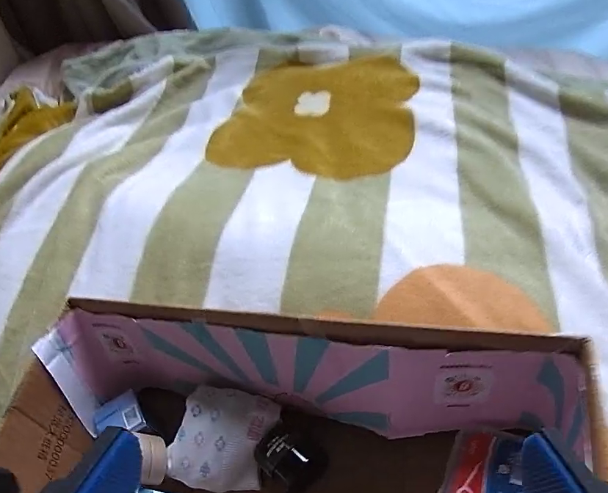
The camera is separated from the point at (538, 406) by 21 centimetres.
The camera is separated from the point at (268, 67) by 63 centimetres.
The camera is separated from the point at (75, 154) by 49 centimetres.
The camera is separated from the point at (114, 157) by 50 centimetres.
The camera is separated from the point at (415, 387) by 22 centimetres.
